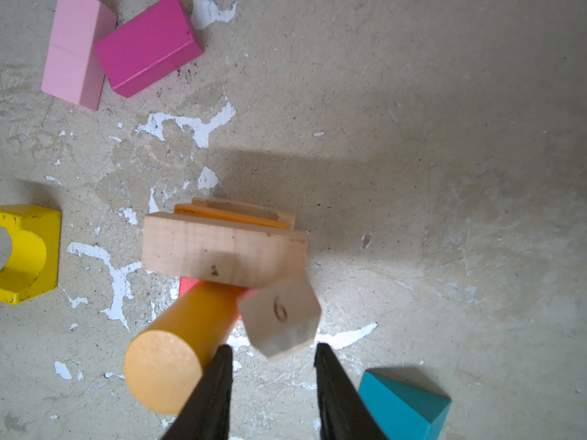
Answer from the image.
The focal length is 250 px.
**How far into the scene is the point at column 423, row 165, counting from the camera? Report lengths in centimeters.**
approx. 15.7 centimetres

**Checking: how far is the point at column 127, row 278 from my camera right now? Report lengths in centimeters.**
approx. 17.4 centimetres

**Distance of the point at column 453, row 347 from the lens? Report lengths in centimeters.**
approx. 16.9 centimetres

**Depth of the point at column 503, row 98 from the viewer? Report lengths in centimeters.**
approx. 15.2 centimetres

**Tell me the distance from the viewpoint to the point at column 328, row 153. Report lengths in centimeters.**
approx. 15.8 centimetres

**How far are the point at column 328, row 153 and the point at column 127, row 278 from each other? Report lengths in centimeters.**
approx. 16.6 centimetres

